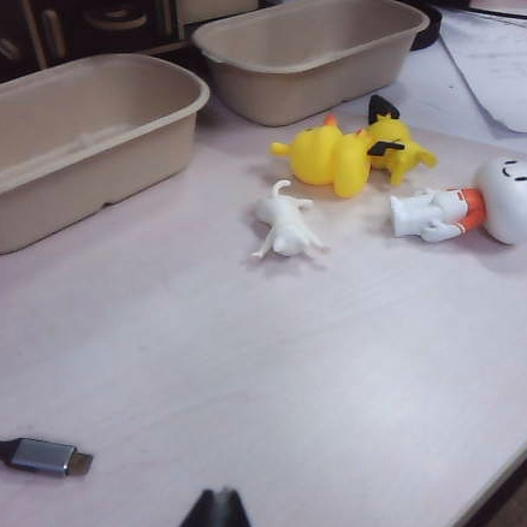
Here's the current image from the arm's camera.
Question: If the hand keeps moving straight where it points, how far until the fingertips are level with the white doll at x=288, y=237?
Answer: 21.2 cm

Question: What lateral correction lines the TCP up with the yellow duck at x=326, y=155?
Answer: right: 3.7 cm

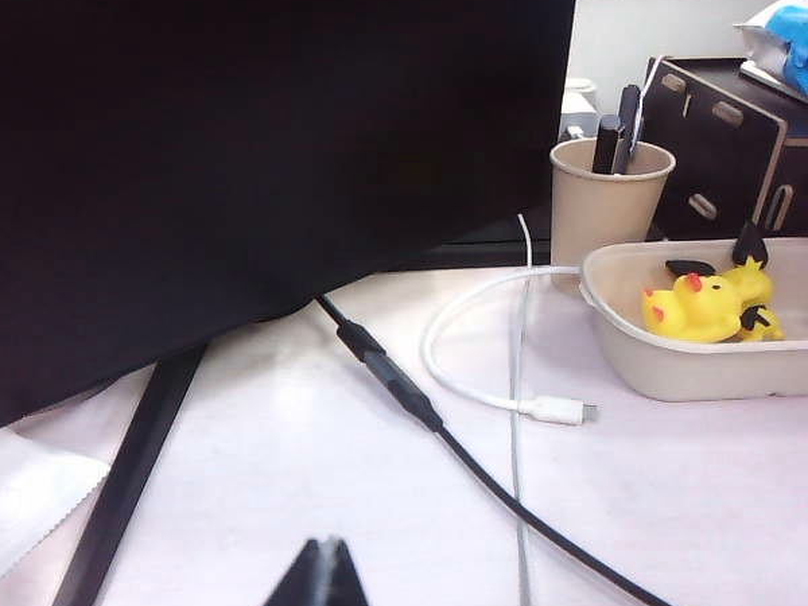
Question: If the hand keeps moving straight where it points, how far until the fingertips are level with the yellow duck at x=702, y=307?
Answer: 23.2 cm

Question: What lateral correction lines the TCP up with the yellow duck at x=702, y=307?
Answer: right: 17.8 cm

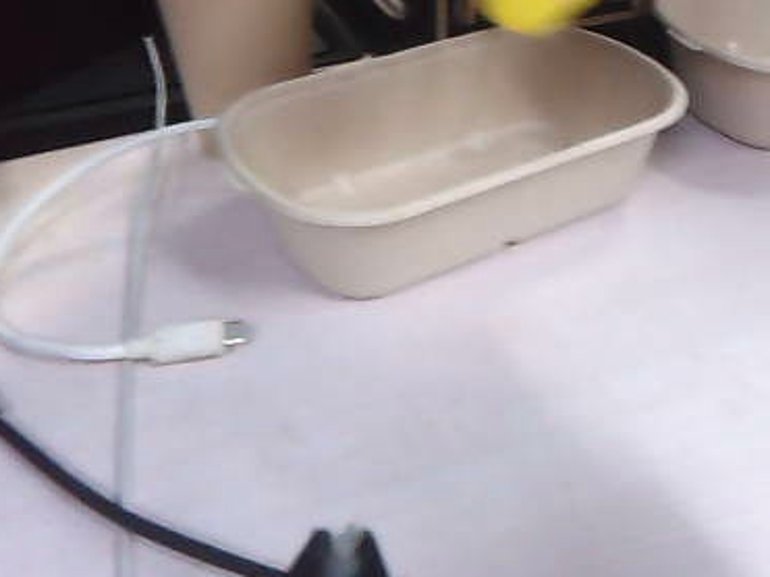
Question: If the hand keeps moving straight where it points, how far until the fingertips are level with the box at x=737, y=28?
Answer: 40.7 cm

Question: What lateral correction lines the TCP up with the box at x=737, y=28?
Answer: right: 16.1 cm

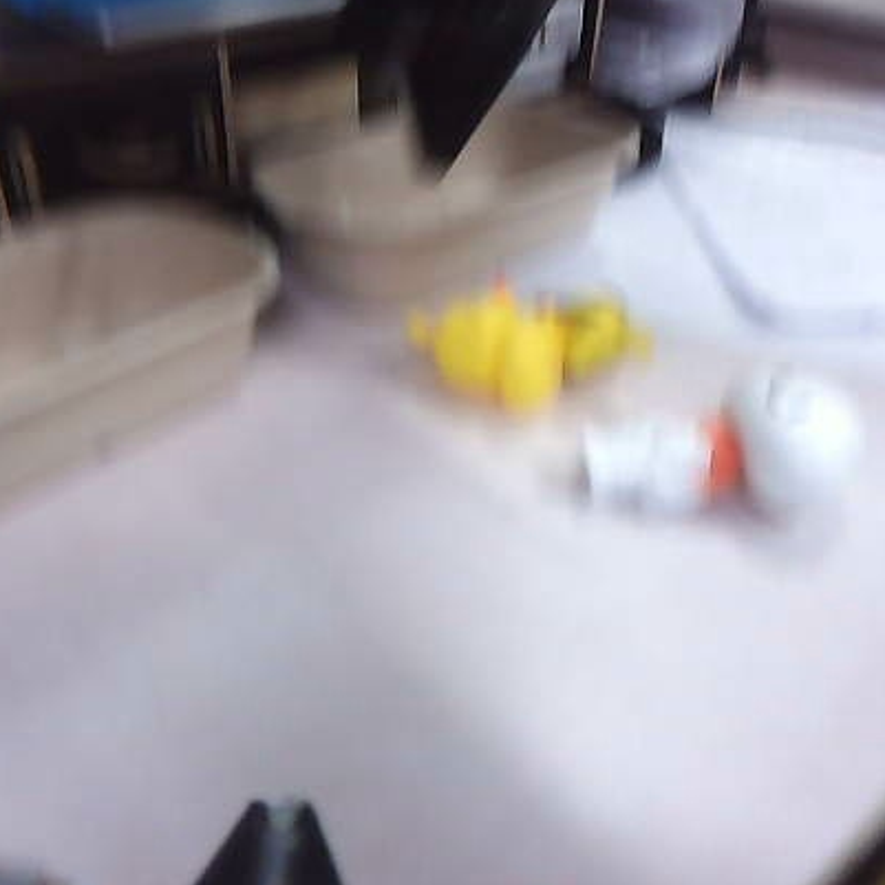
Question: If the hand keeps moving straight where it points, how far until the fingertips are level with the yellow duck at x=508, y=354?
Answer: 26.9 cm

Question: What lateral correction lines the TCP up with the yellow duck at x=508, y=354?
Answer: right: 5.2 cm

